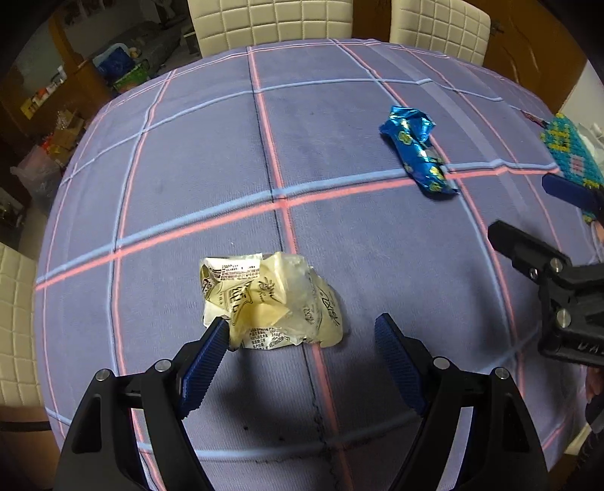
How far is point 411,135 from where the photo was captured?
0.148 m

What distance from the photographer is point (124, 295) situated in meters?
0.143

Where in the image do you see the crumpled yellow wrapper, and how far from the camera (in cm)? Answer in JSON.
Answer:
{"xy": [270, 307], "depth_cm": 10.7}

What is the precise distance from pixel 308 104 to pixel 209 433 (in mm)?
298

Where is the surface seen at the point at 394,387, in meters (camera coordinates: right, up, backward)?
(0.057, -0.081, -0.119)

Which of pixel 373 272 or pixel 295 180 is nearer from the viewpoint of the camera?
pixel 373 272

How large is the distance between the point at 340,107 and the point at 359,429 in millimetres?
278

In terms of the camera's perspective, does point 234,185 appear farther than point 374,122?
No

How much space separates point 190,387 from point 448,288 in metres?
0.162

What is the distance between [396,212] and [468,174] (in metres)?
0.105

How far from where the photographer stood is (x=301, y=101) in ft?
0.681

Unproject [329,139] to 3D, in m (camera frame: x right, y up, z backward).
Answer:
(0.024, 0.104, -0.185)

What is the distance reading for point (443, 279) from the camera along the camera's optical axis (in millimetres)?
141

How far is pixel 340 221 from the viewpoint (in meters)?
0.157

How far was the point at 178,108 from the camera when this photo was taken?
0.724 feet

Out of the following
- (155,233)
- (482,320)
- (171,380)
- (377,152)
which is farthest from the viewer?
(377,152)

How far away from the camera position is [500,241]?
89mm

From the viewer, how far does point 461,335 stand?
12.7 cm
